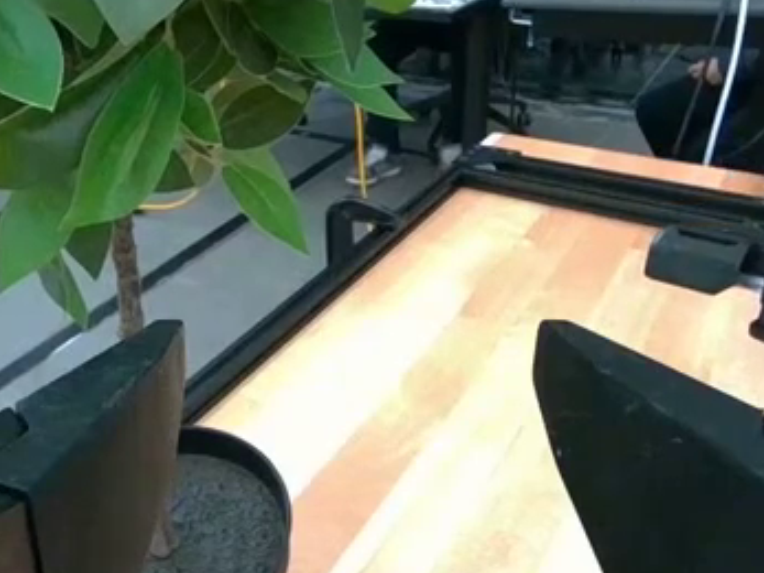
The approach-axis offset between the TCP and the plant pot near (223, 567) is 14.4 cm.
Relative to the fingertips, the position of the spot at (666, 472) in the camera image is lower.
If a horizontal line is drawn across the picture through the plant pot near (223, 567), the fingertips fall above it.
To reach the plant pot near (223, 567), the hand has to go left.
